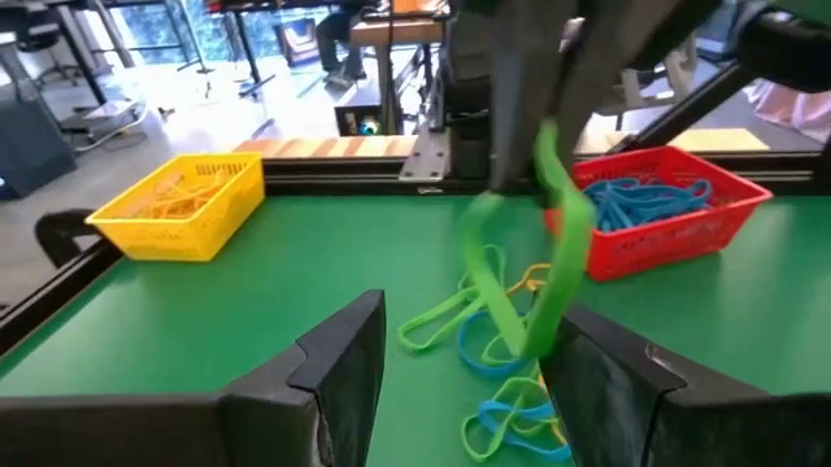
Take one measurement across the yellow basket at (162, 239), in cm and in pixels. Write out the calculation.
Physical span ≈ 16.3 cm
Opposite edges: (126, 254), (259, 161)
Span in pixels = √((259 − 126)² + (254 − 161)²) = 162 px
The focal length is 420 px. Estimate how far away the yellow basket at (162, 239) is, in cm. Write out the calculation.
Depth = focal length × physical span / span in pixels = 420 × 16.3 / 162 = 42.3 cm
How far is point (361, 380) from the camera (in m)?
0.080
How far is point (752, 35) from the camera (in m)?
0.138
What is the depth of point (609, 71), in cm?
9.7
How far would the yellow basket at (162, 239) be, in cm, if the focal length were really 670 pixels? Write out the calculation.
Depth = focal length × physical span / span in pixels = 670 × 16.3 / 162 = 67.4 cm
